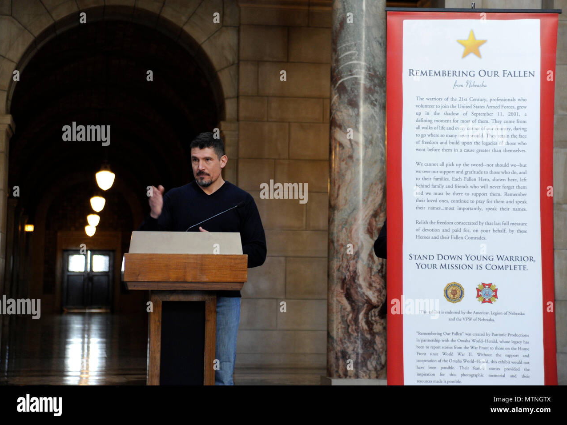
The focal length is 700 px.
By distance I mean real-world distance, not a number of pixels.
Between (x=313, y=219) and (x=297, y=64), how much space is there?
6.85 feet

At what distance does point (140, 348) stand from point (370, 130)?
7395 millimetres

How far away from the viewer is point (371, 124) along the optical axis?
5.70 meters

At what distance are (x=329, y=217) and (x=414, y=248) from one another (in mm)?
1233

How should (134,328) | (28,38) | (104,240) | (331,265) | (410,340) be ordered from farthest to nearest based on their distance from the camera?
1. (104,240)
2. (134,328)
3. (28,38)
4. (331,265)
5. (410,340)

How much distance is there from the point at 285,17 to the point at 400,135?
5.06 metres

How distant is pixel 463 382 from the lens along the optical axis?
4.60m

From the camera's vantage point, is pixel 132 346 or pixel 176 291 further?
pixel 132 346

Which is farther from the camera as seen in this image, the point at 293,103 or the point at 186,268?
the point at 293,103

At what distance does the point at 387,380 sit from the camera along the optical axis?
494 centimetres

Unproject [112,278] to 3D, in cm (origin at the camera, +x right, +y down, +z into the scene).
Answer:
(-698, 270, 2863)

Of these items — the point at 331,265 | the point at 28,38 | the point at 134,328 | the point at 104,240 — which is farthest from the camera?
the point at 104,240

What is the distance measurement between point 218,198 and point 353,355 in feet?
5.89

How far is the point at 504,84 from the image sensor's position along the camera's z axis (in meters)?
4.74

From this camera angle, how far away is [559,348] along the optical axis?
7101 millimetres

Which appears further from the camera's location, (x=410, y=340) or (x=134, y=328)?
(x=134, y=328)

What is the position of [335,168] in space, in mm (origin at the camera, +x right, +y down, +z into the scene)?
(430, -359, 5738)

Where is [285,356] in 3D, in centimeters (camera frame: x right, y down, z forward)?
(2, 185, 900)

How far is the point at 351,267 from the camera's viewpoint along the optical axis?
18.3 feet

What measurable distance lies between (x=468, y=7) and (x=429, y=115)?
2.60 m

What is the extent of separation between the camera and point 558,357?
7.09m

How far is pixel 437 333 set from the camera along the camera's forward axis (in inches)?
184

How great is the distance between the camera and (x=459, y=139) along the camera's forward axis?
15.5 feet
